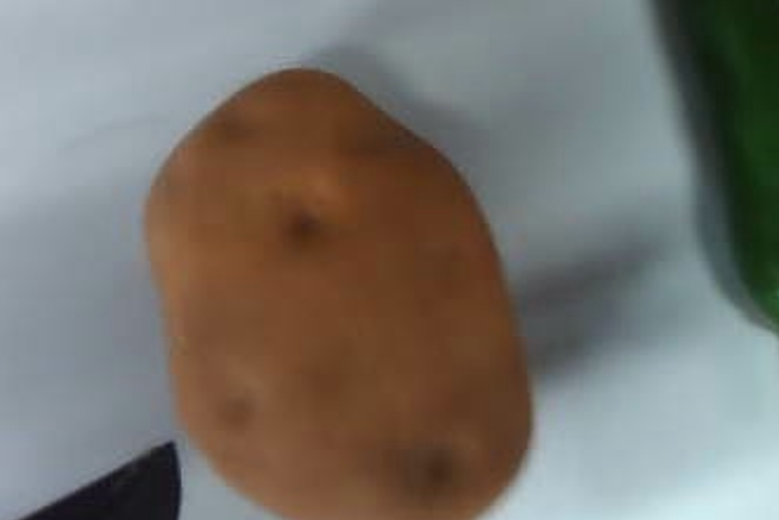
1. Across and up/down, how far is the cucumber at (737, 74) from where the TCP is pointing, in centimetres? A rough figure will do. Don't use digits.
four centimetres to the right, three centimetres up
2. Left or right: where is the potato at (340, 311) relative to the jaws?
left
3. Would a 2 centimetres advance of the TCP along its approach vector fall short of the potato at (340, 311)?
yes
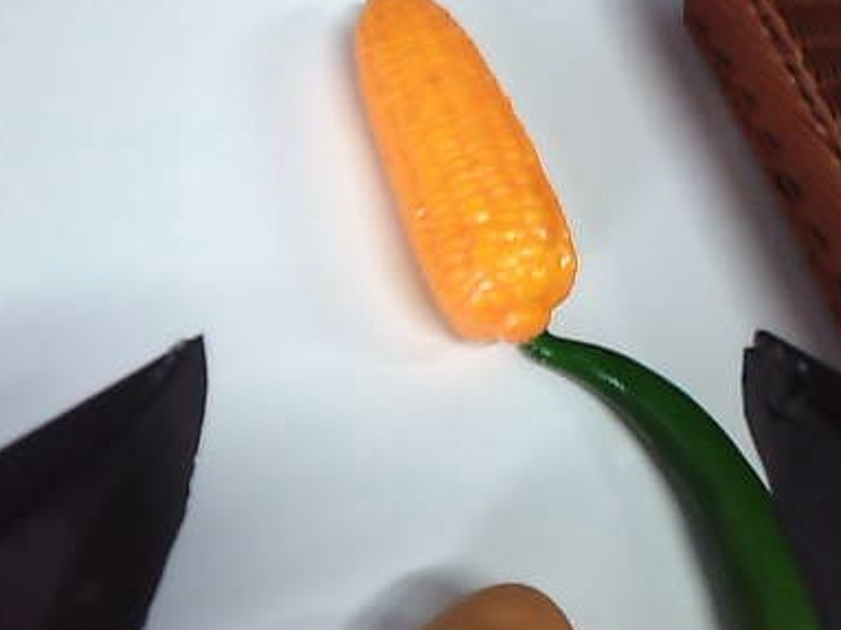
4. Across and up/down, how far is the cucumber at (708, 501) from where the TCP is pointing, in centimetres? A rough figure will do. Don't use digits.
seven centimetres to the right, thirteen centimetres down
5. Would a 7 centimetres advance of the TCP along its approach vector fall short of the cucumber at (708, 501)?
yes
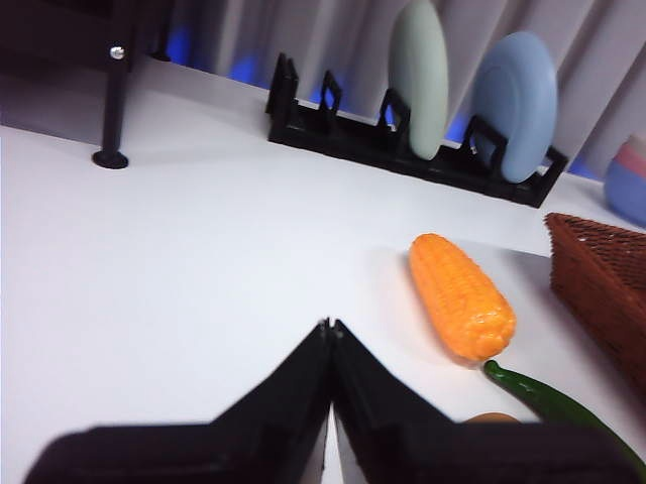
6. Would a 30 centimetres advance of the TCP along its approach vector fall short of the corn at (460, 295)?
no
